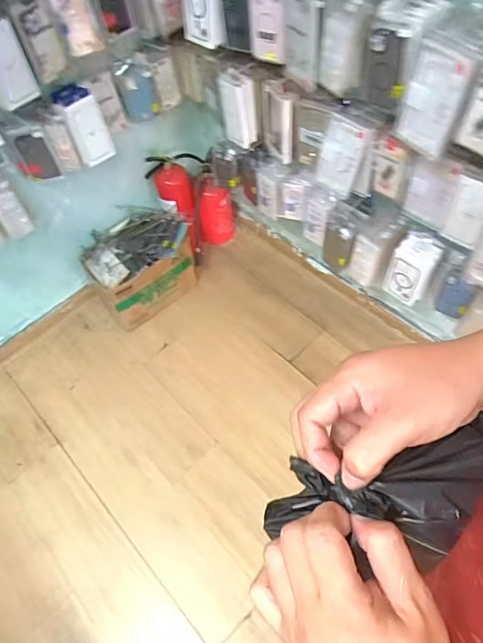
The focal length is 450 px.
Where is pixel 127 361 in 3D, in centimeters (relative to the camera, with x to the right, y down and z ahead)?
(-41.7, 14.6, 163.9)

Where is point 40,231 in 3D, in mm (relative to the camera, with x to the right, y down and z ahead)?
(-675, -301, 1502)

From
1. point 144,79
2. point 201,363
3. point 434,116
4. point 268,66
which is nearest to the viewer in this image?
point 434,116

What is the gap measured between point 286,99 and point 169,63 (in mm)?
460

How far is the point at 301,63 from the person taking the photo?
1.00m

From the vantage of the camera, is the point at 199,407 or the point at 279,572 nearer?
the point at 279,572

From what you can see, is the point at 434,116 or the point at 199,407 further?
the point at 199,407

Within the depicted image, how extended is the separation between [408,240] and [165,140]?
3.412ft

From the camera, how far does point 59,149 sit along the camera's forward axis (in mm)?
1278

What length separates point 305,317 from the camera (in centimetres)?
166.6

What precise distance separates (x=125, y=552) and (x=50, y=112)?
122.0 centimetres

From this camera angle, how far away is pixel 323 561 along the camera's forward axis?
0.25 m

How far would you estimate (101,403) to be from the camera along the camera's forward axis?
5.090 feet

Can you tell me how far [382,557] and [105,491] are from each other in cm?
126.0

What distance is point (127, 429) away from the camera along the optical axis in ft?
4.87

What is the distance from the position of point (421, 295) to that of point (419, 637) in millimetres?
1080

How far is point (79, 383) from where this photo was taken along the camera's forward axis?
1604 mm

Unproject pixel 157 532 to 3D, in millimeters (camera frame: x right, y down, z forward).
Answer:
(-238, 597, 1267)

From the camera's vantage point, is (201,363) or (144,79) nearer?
(144,79)

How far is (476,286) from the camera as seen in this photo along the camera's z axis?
1.04m

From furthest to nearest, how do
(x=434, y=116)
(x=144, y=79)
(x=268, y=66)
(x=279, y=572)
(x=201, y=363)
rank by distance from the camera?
(x=201, y=363), (x=144, y=79), (x=268, y=66), (x=434, y=116), (x=279, y=572)

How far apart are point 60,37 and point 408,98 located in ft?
2.90

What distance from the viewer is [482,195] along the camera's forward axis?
92.2 cm
